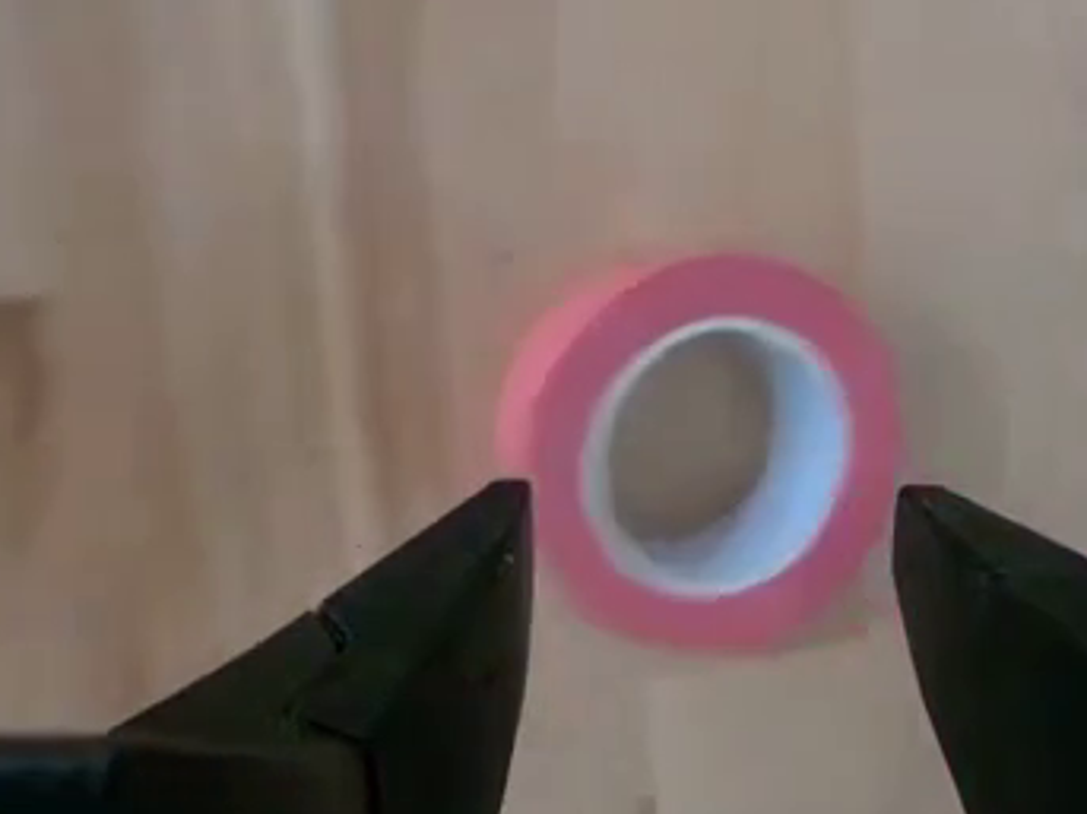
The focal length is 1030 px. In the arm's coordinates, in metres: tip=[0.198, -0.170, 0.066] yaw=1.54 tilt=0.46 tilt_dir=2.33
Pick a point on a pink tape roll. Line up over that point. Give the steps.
Pink tape roll: pixel (705, 448)
Spot straight below the gripper: (595, 489)
Offset right in the image: about 0.028 m
Offset up in the image: about 0.003 m
Image right, in the arm's axes = (cos(yaw), sin(yaw)) = (cos(1.54), sin(1.54)) = (0.031, 1.000)
Image up, in the arm's axes = (-sin(yaw), cos(yaw)) = (-1.000, 0.031)
Move = offset right * image right + offset up * image up = 0.028 * (0.031, 1.000) + 0.003 * (-1.000, 0.031) = (-0.002, 0.028) m
New position = tip + move = (0.198, -0.170) + (-0.002, 0.028) = (0.196, -0.142) m
Length of the move = sqrt((-0.002)^2 + 0.028^2) = 0.028 m
Already lined up (within 0.02 m)? 0.028 >= 0.02, so no
